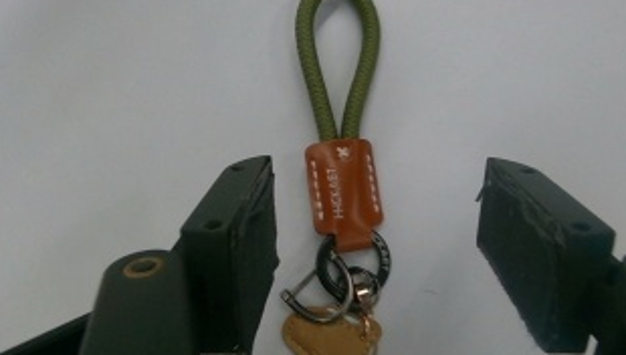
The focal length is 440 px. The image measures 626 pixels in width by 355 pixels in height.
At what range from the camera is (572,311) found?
0.075 meters

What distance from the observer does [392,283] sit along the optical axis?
16.1cm

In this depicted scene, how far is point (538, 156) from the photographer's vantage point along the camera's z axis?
0.551 feet

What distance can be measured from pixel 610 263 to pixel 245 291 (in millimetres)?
67

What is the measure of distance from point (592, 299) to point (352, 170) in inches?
3.72

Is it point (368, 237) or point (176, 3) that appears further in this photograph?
point (176, 3)

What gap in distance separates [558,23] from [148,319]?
188 mm

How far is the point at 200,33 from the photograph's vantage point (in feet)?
0.583

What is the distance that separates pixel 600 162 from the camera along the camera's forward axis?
16.7cm

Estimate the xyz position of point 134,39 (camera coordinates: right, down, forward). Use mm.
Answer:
(-68, -53, 178)

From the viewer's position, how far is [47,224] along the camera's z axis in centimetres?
16.7

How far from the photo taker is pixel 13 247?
6.55 inches

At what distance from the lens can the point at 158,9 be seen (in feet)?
0.589

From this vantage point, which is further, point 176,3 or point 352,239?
point 176,3

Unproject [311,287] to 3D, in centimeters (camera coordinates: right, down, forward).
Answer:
(0.0, 4.1, 16.2)

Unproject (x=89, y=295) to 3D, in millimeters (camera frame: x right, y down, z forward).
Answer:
(-80, 43, 163)

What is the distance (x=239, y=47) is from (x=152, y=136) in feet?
0.156

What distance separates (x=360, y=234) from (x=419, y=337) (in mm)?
45

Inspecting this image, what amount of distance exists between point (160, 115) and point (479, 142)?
12.4cm

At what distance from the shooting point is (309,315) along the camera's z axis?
0.506 ft
